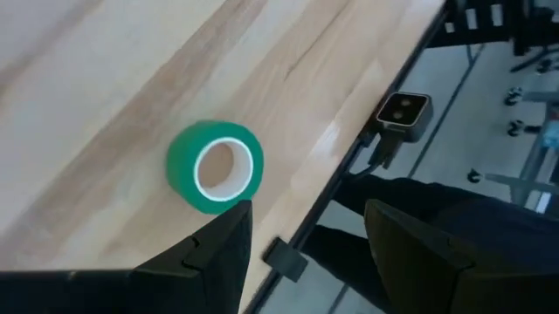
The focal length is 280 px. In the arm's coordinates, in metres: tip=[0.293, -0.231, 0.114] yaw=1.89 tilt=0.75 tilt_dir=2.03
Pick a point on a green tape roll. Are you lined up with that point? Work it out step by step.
Green tape roll: at (212, 200)
Going straight down, the gripper lands at: (202, 165)
Error right in the image ≈ 0.005 m
Error up in the image ≈ -0.024 m
Image right, in the arm's axes = (cos(yaw), sin(yaw)) = (cos(1.89), sin(1.89)) = (-0.314, 0.949)
Image up, in the arm's axes = (-sin(yaw), cos(yaw)) = (-0.949, -0.314)
Move = error right × image right + error up × image up = 0.005 × (-0.314, 0.949) + (-0.024) × (-0.949, -0.314) = (0.021, 0.012) m
Goal = tip + move = (0.293, -0.231) + (0.021, 0.012) = (0.314, -0.219) m
Distance to move = √(0.021² + 0.012²) = 0.024 m
Lined up (within 0.02 m)? 0.024 ≥ 0.02, so no
